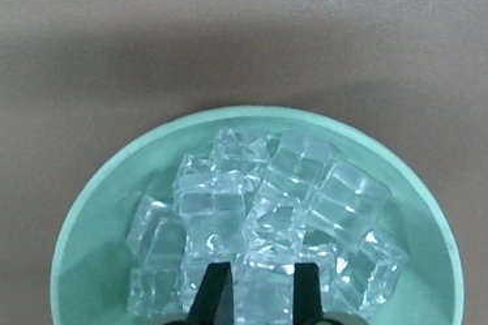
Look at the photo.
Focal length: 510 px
**Question:** need to line up on the ice at (349,202), how much each way
Answer in a sentence.
**Answer:** Translate 3.1 cm right and 2.1 cm up.

**Question:** What's the distance from my viewpoint to the ice at (349,202)? Answer in a sentence.
**Answer:** It's roughly 19.0 cm from the lens.

**Question:** Work out how far the gripper fingertips are from the green bowl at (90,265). Tell me briefly.
**Answer:** Approximately 6.4 cm.

